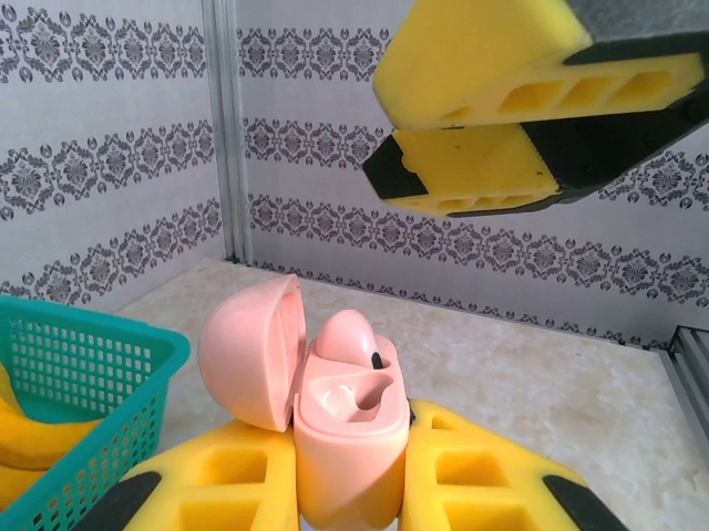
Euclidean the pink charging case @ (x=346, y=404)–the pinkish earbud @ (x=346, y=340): 1.6 centimetres
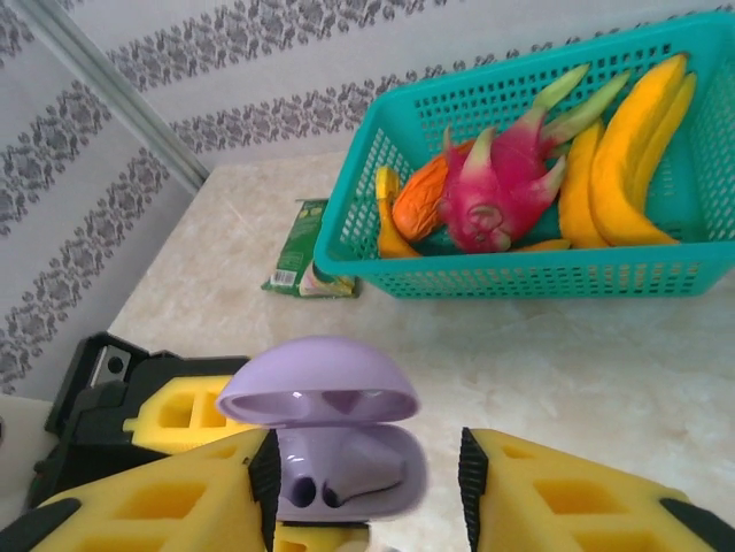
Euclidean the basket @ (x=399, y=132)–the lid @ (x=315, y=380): 48.5 centimetres
